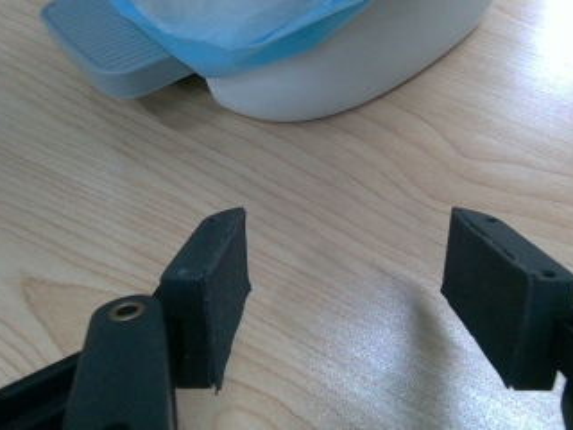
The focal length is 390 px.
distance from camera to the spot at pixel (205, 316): 68 millimetres
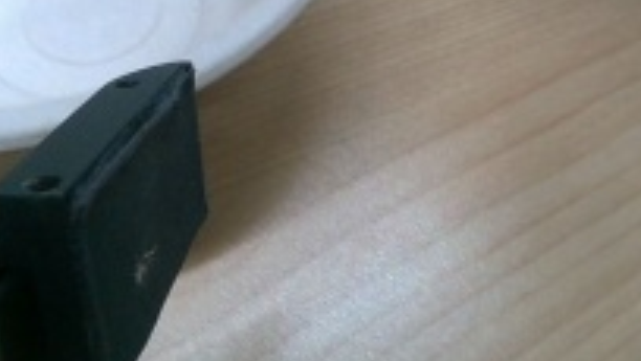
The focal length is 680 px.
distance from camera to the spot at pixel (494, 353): 144 millimetres
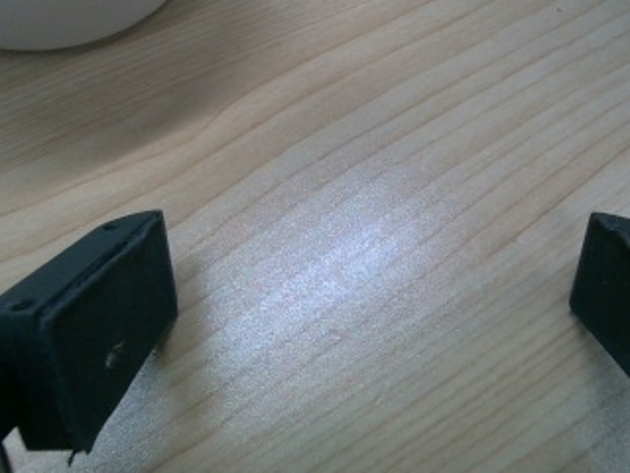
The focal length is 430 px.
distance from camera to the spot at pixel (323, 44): 130 millimetres
